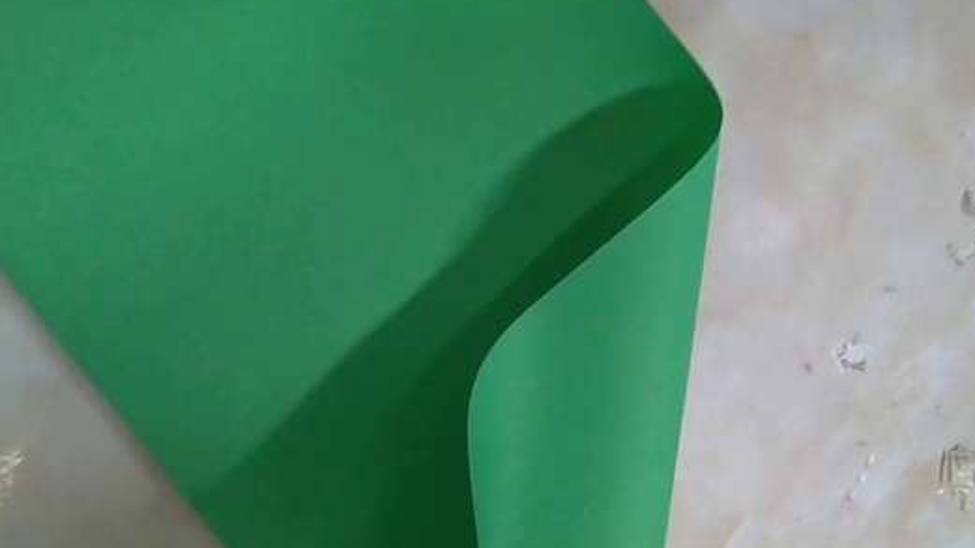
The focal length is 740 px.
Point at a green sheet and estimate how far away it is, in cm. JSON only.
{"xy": [358, 229], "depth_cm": 10.2}
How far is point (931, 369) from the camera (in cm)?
14.8
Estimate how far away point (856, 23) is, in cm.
13.6
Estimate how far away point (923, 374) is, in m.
0.15
